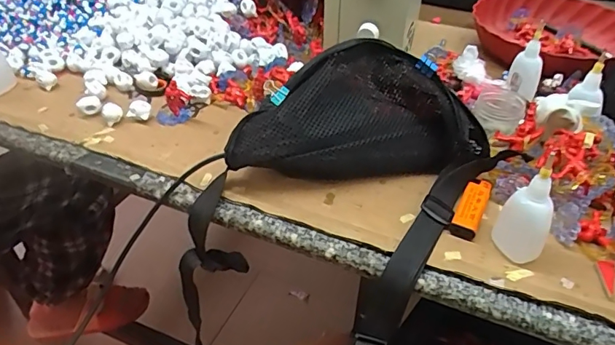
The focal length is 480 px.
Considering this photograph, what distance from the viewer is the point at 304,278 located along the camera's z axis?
1.272 m

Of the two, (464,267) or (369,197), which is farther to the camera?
(369,197)

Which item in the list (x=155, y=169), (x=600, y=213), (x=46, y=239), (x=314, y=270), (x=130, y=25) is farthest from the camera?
(x=314, y=270)

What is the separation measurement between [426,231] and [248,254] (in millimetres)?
934

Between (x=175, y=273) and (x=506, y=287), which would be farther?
(x=175, y=273)

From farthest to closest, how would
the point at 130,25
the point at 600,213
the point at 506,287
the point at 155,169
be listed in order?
1. the point at 130,25
2. the point at 155,169
3. the point at 600,213
4. the point at 506,287

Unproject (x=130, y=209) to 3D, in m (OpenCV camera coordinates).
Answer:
(-0.468, 0.100, 1.288)

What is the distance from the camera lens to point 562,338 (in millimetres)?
365

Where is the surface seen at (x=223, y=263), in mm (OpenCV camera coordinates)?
(-89, 96, 511)

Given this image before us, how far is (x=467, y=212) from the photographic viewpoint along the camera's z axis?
43.1 cm

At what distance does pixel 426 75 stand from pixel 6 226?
2.135 feet

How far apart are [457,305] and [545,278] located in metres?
0.077

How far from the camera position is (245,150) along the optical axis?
0.451 metres

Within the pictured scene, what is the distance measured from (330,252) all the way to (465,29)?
1.829 feet

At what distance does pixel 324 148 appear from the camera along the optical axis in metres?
0.453

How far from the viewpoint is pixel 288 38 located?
2.353ft

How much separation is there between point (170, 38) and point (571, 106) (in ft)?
1.691

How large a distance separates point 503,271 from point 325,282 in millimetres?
894

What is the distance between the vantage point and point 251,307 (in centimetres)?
131.2

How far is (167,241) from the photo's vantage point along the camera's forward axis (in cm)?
107.8

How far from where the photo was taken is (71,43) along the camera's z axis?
70.5 centimetres

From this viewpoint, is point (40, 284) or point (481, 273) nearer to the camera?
point (481, 273)

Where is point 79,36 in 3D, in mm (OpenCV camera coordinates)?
(-330, -197, 714)
